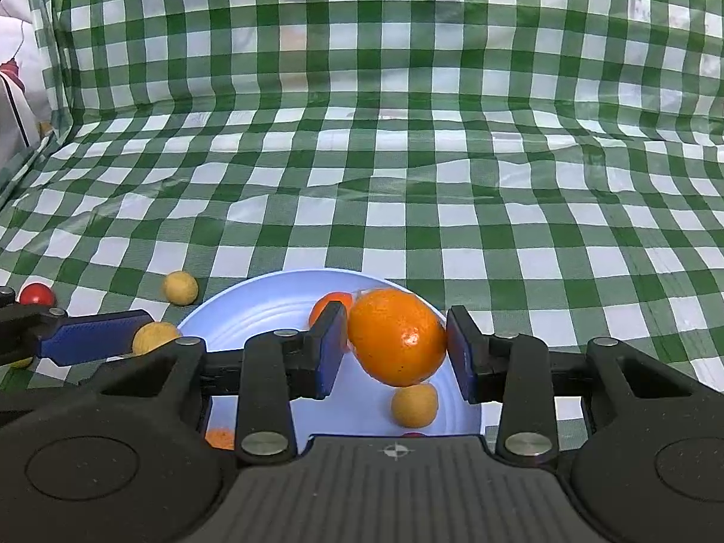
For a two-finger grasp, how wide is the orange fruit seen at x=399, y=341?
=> 2.8 cm
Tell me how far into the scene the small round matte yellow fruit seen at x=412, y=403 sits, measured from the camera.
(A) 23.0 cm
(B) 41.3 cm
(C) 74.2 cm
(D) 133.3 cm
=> (A) 23.0 cm
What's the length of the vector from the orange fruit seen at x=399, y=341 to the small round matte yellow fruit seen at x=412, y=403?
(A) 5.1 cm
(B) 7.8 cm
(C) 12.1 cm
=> (C) 12.1 cm
